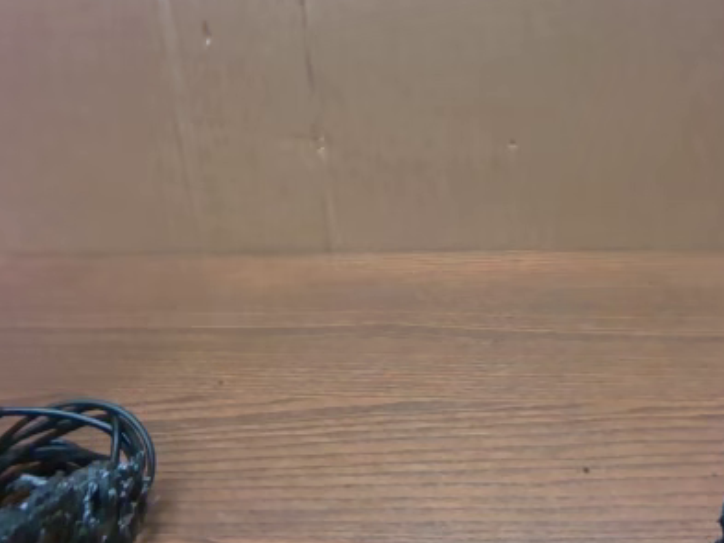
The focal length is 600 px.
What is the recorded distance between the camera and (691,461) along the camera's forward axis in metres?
0.32

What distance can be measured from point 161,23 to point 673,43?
1.573ft

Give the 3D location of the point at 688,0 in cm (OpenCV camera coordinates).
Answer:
(28.5, -23.8, 49.1)

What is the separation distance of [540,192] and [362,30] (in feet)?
0.76

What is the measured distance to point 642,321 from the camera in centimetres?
46.5

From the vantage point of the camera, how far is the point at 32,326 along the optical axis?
1.871 feet

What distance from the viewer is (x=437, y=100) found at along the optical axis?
57.4 centimetres

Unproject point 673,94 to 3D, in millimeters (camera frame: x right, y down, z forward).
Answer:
(290, -165, 525)

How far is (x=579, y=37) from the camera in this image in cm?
52.3

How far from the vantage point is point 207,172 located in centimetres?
65.4

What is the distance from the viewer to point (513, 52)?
1.774 ft

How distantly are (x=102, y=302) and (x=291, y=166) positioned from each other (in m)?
0.23

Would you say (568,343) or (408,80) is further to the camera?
(408,80)

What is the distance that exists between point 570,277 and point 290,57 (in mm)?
341

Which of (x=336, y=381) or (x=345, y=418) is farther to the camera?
(x=336, y=381)

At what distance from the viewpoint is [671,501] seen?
301 millimetres

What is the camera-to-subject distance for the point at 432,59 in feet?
1.84

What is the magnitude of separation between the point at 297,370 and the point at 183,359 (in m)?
0.10

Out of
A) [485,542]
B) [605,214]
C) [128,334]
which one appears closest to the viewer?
[485,542]

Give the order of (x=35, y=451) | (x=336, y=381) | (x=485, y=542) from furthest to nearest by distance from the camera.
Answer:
(x=336, y=381) > (x=35, y=451) > (x=485, y=542)

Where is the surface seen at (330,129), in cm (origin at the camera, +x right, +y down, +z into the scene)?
(-2.9, -14.2, 60.7)

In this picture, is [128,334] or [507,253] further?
[507,253]

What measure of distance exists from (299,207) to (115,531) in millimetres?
568
